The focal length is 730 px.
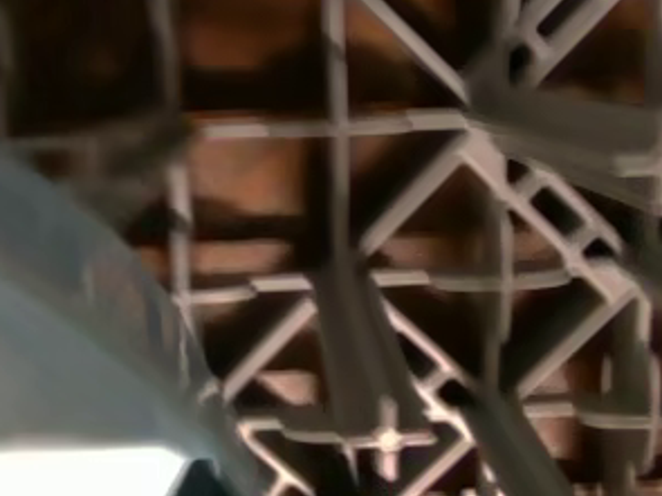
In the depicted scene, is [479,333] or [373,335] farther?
[479,333]

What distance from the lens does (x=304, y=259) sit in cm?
18.4

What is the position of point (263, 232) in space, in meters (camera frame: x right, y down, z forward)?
(-0.017, -0.004, 0.182)

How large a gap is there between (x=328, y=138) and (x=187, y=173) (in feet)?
0.115

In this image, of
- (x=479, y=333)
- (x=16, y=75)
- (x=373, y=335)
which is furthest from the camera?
(x=479, y=333)

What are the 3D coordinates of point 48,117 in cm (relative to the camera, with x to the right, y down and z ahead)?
(-6.8, -3.1, 17.0)

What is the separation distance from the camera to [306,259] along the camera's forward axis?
0.184 m

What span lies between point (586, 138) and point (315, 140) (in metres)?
0.077

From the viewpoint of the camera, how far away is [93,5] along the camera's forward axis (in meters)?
0.164

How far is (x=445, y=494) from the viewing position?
202mm

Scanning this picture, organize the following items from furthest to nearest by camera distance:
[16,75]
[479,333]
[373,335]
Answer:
[479,333] > [16,75] > [373,335]

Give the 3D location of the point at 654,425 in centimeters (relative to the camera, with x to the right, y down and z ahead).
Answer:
(7.9, 4.3, 18.3)

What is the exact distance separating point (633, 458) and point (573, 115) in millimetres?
109

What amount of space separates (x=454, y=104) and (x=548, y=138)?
5.1 cm

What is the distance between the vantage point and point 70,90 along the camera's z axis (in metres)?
0.169

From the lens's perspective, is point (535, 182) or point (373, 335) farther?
point (535, 182)

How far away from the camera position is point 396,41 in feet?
0.552

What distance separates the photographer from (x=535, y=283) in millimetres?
179

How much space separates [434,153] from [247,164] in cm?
4.5

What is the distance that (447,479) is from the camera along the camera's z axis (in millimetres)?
201

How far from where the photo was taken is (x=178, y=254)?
0.178m

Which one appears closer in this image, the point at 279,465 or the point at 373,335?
the point at 373,335
